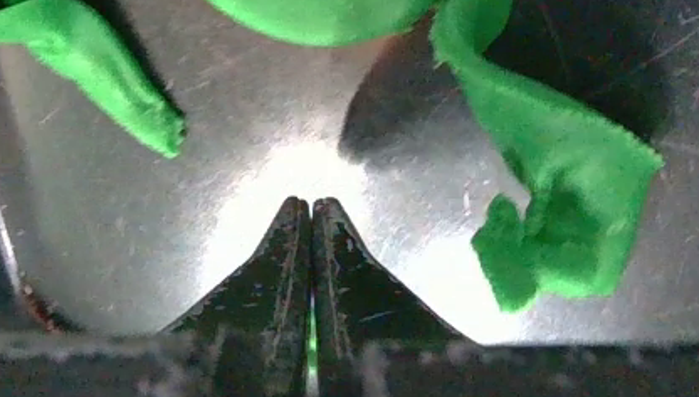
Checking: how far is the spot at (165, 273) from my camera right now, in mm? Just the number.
199
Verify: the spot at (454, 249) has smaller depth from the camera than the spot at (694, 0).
No
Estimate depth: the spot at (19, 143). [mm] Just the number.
189
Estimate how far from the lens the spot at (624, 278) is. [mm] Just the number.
151
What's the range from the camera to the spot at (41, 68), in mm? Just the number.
171
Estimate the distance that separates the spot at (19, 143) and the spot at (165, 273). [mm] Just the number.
53
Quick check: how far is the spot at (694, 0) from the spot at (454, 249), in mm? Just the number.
70
